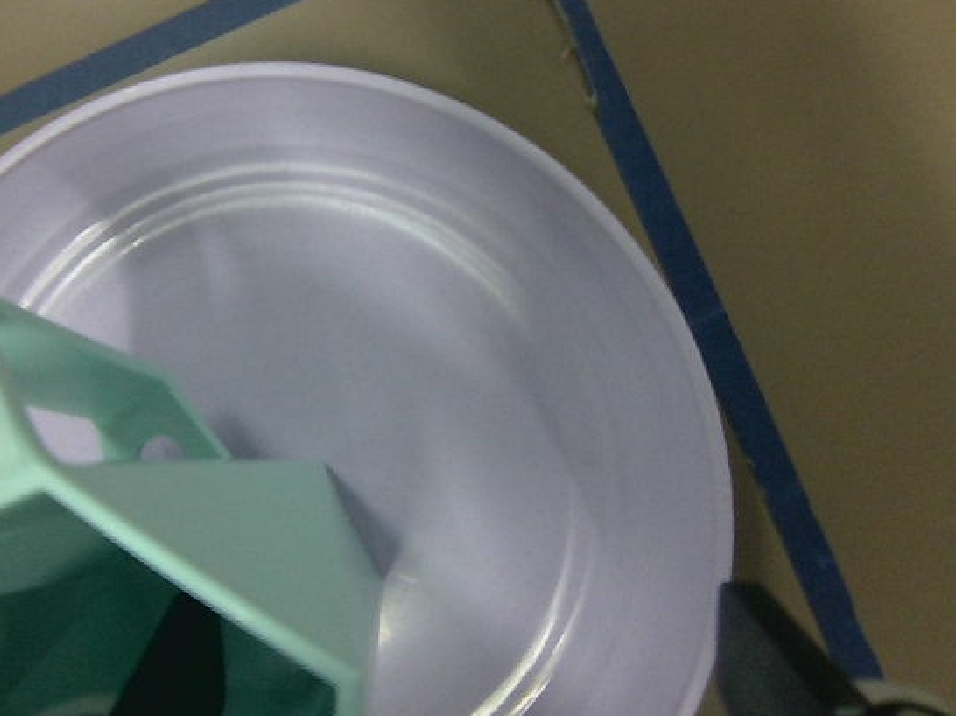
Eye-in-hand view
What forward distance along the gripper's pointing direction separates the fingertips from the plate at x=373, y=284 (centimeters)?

4.5 centimeters forward.

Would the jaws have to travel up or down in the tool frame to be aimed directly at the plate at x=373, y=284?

Go up.

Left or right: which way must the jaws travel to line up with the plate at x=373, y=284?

Left, judging by the image.

